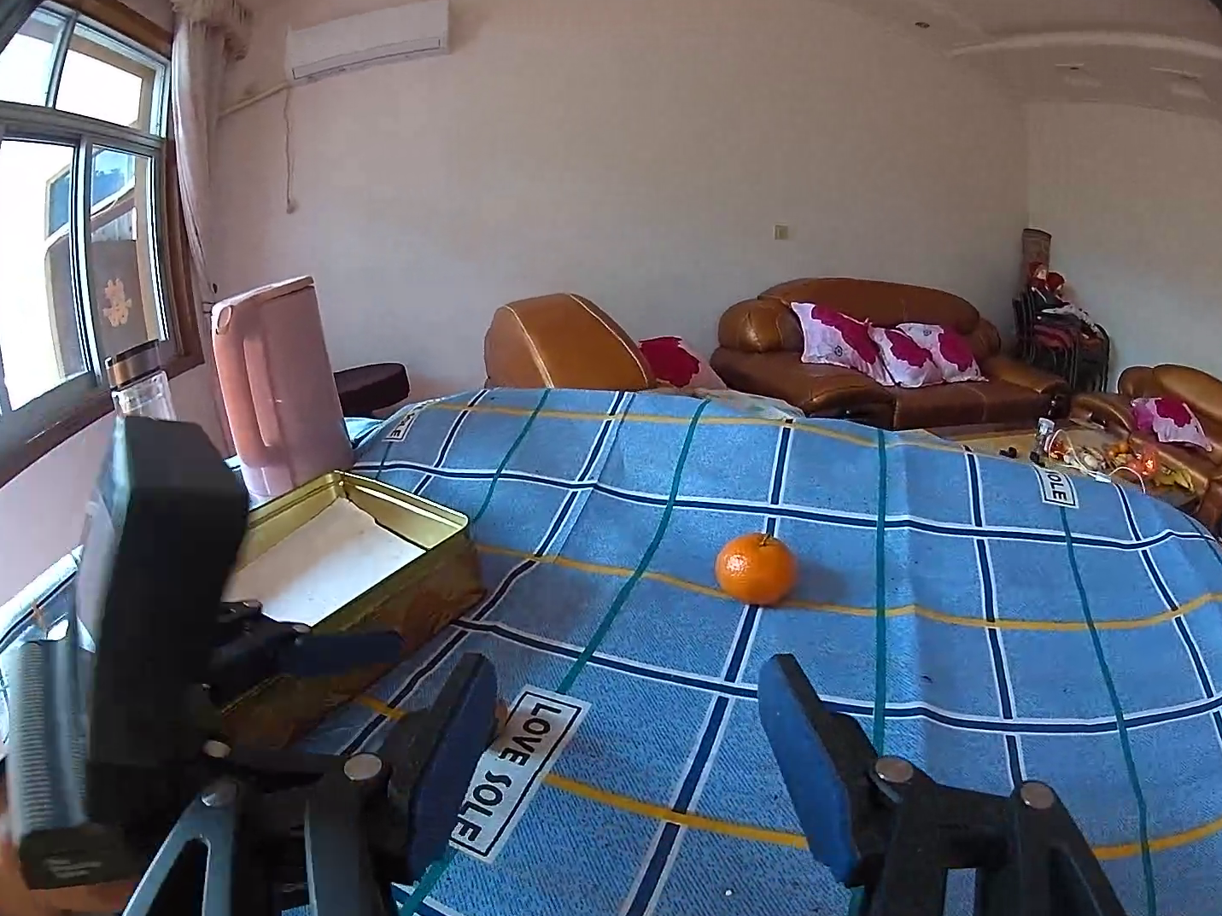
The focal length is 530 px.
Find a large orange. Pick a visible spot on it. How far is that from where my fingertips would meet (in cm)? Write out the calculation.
Where the fingertips would meet: at (628, 671), depth ≈ 12.9 cm
Large orange: at (757, 569), depth ≈ 30.0 cm
Ahead = object depth − fingertip depth = 30.0 − 12.9 = 17.1 cm
Right of the fingertips ≈ 7.7 cm
Down from the fingertips ≈ -1.2 cm
Straight-line distance = √(ahead² + right² + down²) = √(17.1² + 7.7² + (-1.2)²) = 18.8 cm
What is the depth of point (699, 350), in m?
2.719
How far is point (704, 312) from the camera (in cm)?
262.9
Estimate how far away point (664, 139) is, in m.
2.124
